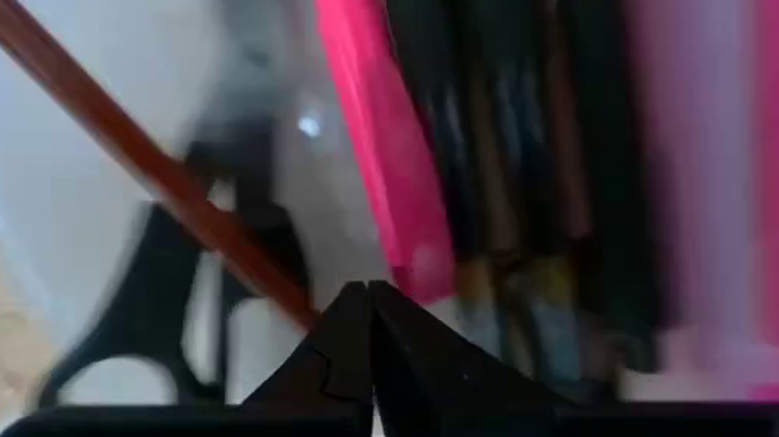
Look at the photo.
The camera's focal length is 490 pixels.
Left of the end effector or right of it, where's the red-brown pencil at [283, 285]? left
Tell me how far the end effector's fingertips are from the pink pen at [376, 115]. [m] 0.041m
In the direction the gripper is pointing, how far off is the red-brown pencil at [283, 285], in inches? 0.8in
